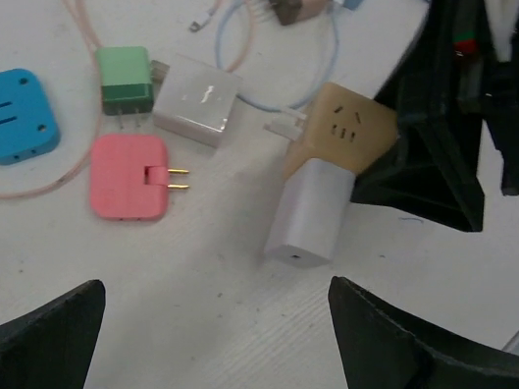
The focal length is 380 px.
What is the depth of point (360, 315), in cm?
11.2
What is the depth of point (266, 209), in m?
0.313
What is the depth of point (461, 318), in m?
0.323
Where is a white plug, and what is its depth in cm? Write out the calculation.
Pixel: (196, 98)
Opposite edges: (160, 87), (230, 113)
Size in the image = sqrt((230 - 160)^2 + (113 - 87)^2) = 75 px
Real size: about 5.6 cm
Distance = focal length * real size / size in the image = 380 * 5.6 / 75 = 28.4 cm
